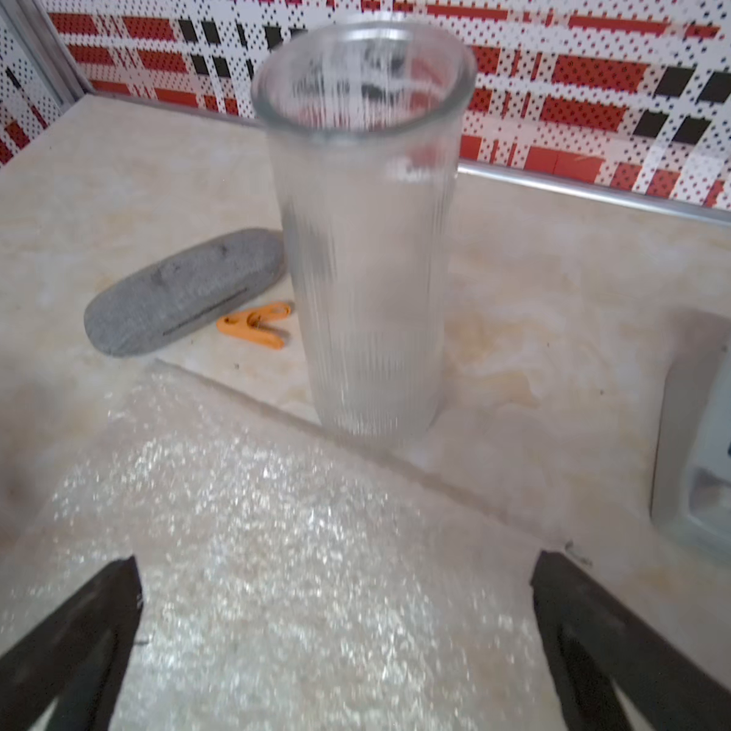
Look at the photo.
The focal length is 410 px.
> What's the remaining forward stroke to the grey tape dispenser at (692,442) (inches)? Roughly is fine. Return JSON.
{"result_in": 5}
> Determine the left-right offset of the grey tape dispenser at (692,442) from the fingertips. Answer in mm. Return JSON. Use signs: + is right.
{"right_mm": 197}
